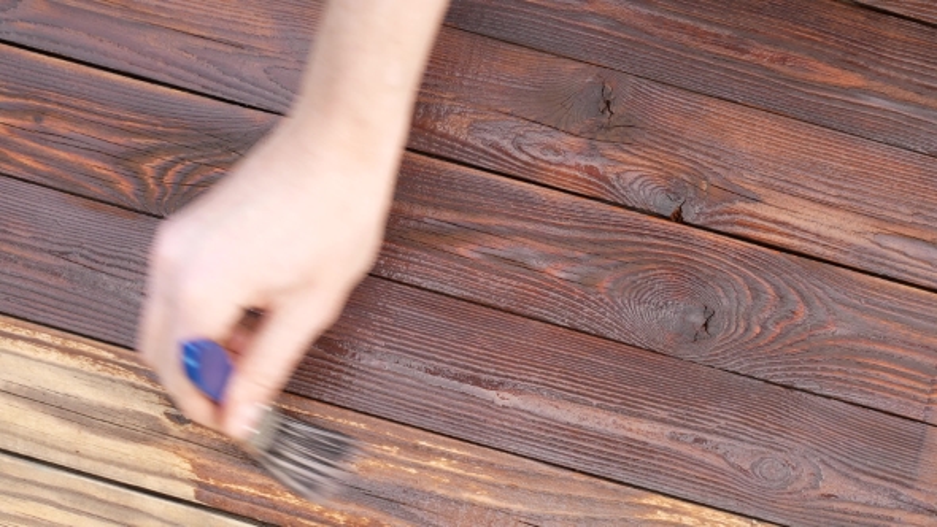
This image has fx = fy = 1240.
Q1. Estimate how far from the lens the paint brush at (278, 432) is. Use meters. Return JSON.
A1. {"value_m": 0.620}

